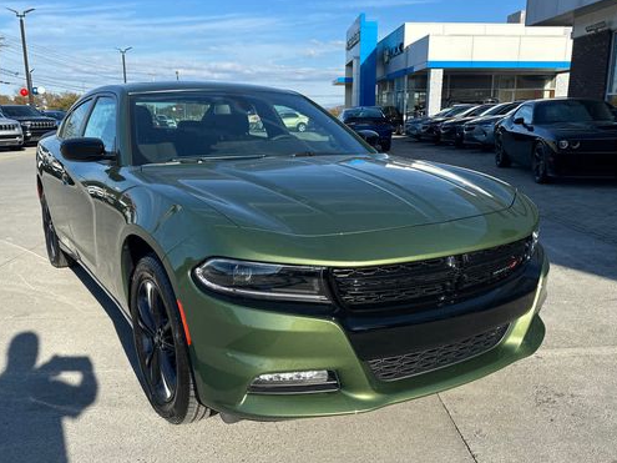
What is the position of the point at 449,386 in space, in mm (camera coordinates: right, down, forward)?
(550, 604, 2305)

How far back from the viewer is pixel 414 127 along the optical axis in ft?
75.5

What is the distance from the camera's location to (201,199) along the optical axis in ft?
8.15

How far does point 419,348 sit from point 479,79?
116ft

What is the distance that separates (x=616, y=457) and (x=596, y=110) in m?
9.37

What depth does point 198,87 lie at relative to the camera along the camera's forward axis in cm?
390

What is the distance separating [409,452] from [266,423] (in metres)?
0.67

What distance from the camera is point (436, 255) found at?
220 centimetres

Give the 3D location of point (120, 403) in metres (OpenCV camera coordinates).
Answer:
(-0.92, 0.84, 2.90)

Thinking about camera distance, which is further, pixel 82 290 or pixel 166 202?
pixel 82 290

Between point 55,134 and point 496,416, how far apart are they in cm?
444

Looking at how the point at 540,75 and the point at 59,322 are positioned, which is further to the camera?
the point at 540,75

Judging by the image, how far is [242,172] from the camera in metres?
2.97

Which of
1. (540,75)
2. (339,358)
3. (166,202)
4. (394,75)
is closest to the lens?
(339,358)

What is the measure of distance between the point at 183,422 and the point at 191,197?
96 cm

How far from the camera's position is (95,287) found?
4.73 metres

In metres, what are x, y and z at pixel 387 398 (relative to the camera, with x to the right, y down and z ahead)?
(0.29, 0.62, 2.18)

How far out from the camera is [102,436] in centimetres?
262

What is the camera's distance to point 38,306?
170 inches

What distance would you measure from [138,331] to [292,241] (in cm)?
114

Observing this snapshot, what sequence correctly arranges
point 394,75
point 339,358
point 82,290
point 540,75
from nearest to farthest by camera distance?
point 339,358 → point 82,290 → point 540,75 → point 394,75

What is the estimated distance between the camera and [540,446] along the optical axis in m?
2.51

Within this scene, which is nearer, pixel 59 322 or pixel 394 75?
pixel 59 322
